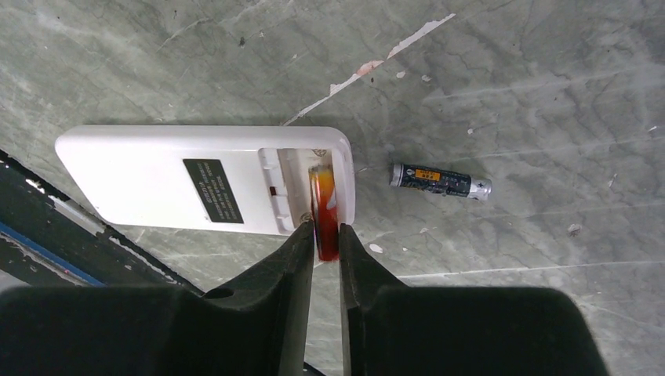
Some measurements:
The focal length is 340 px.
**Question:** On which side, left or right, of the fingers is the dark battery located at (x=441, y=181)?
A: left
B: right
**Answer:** B

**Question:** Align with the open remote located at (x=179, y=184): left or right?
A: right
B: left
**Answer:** B

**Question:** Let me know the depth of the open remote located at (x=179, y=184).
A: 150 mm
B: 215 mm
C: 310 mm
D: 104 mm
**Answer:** A

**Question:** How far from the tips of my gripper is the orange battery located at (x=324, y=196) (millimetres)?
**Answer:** 21 mm

